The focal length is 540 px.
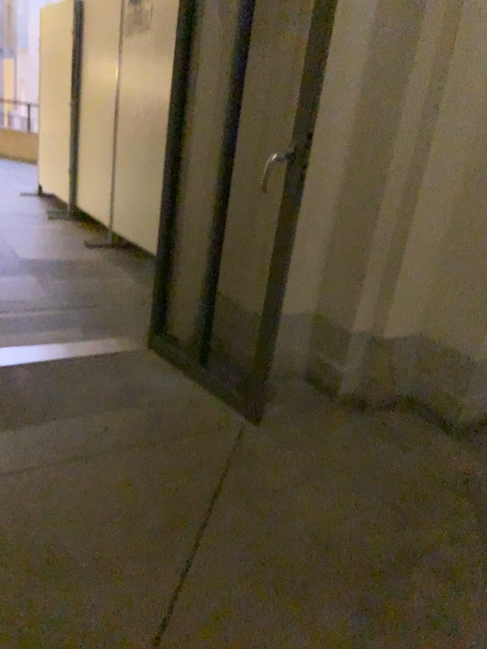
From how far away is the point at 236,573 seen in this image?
142cm

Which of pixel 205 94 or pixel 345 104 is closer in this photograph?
pixel 345 104

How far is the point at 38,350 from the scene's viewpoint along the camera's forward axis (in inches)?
98.9

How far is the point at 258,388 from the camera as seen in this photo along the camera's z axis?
2137 millimetres

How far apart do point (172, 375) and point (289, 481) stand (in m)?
0.84

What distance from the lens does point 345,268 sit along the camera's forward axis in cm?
238

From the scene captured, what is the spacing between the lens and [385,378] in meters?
2.41

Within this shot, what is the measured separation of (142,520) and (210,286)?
1092mm

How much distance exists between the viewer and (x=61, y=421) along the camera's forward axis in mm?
1986

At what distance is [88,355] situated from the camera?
8.30 feet

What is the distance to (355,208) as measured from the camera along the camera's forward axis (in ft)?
7.51

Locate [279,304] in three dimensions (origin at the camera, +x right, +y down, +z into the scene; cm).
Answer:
(14, -5, 205)

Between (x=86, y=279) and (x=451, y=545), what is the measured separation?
2.73 meters

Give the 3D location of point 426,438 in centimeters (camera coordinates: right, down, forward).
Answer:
(75, 49, 222)

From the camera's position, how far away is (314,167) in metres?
2.31

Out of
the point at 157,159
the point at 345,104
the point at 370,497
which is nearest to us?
the point at 370,497

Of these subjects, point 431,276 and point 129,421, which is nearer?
point 129,421

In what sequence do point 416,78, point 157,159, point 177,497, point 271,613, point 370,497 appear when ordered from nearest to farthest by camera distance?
point 271,613 < point 177,497 < point 370,497 < point 416,78 < point 157,159

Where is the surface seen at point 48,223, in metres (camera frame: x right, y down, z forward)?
(-1.78, -0.86, 4.98)

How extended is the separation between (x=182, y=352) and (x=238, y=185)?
0.84 m

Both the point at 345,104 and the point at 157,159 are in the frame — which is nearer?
the point at 345,104

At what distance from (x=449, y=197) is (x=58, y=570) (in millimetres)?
1919

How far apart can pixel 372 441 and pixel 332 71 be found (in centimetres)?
148
